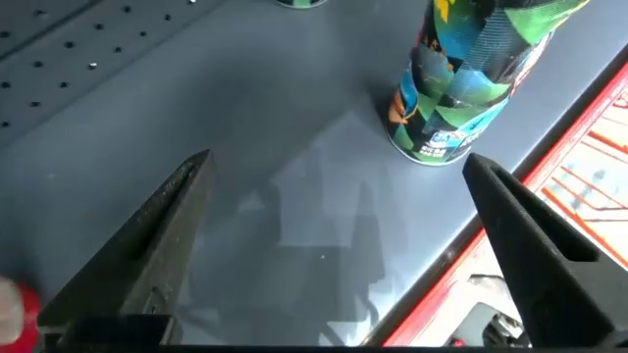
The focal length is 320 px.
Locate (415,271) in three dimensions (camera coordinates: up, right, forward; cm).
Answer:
(-5.7, 6.4, 20.3)

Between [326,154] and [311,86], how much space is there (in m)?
0.056

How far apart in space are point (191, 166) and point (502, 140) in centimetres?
21.4

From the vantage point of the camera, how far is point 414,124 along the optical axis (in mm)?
192

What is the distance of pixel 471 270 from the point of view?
0.663 ft

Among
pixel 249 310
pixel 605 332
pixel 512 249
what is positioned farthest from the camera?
pixel 249 310

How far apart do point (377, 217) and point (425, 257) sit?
4.0 centimetres

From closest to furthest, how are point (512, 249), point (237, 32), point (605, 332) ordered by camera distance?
point (605, 332)
point (512, 249)
point (237, 32)

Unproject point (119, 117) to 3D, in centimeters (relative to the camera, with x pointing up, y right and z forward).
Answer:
(4.6, -14.0, 22.7)

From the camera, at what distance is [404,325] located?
0.614 feet

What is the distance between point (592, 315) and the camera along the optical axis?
0.067 metres

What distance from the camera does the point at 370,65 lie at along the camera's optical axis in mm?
245

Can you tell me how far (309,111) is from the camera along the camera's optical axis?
0.230 m

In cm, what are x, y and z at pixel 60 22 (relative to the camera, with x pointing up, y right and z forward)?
(10.2, -16.3, 20.2)

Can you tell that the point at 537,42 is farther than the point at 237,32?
No

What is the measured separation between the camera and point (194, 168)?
4.29 inches

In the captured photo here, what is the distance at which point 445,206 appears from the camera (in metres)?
0.216

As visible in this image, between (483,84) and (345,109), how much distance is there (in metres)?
0.105

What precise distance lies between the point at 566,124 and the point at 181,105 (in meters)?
0.281

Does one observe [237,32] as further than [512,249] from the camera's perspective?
Yes

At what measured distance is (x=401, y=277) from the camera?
0.200 m

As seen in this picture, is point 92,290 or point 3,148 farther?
point 3,148

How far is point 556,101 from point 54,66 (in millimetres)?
354
